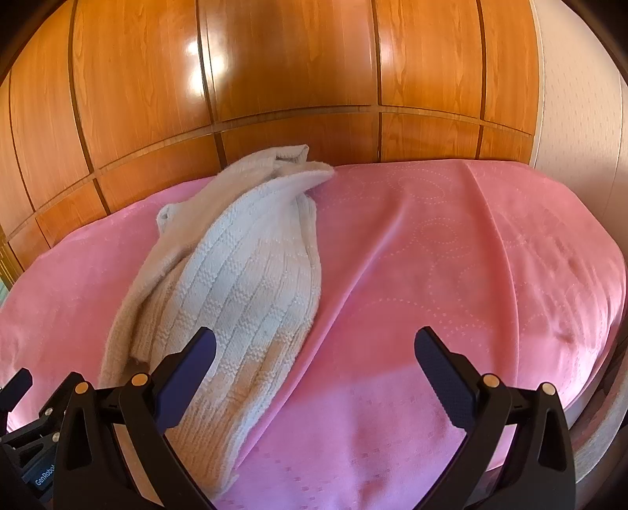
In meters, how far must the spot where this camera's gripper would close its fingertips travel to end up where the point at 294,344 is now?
0.093

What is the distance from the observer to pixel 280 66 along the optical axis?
389 mm

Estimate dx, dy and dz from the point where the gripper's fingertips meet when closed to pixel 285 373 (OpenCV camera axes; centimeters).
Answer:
(-2.5, 5.8, 6.3)

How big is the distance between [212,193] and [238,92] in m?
0.260

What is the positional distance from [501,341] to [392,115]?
55.2cm

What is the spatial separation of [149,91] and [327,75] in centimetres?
40.7

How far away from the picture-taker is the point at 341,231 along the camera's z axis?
1.106 feet

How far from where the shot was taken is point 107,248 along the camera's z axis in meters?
0.364

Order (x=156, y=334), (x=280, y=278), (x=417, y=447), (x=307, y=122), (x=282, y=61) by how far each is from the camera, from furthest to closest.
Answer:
1. (x=307, y=122)
2. (x=282, y=61)
3. (x=280, y=278)
4. (x=156, y=334)
5. (x=417, y=447)

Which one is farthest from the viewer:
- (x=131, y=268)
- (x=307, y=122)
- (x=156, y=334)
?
(x=307, y=122)

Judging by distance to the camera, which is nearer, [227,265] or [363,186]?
[227,265]

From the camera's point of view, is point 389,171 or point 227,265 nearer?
point 227,265

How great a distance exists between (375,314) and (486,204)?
342mm

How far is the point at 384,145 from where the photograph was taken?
55.5 cm

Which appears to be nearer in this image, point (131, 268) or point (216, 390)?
point (216, 390)

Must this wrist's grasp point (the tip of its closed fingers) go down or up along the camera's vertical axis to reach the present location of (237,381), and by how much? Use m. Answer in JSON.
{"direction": "down", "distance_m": 0.064}

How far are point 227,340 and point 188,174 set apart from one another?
0.482m

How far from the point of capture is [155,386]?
0.061 meters

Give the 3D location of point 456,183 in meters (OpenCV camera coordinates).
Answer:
(0.311, -0.174, 0.436)

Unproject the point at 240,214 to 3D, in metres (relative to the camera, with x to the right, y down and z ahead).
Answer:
(-0.071, -0.049, 0.229)

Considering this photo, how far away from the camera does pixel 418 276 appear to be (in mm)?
265

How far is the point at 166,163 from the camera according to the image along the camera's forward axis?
1.553 ft

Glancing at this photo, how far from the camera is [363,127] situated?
517 mm

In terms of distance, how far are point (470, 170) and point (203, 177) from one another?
646 mm

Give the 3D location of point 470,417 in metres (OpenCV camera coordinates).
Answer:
(0.051, 0.050, 0.054)

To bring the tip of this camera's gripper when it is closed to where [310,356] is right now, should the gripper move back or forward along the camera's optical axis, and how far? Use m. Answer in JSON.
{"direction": "forward", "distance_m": 0.078}

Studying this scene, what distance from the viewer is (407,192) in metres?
0.412
